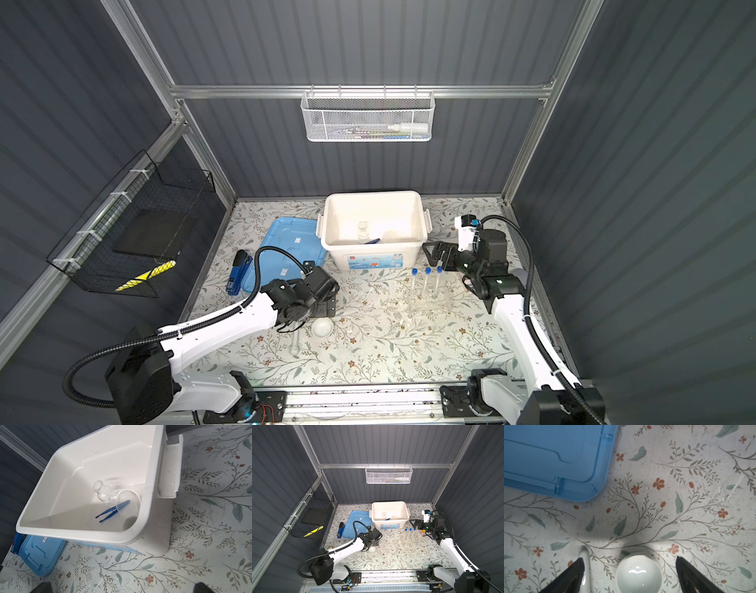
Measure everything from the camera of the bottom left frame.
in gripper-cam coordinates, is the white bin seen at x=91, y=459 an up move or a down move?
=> Up.
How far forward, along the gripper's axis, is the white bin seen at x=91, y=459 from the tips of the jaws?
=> About 35.1cm.
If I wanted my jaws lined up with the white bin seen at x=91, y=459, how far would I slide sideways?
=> Left 8.3cm.
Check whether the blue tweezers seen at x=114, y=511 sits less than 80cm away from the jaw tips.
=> Yes.
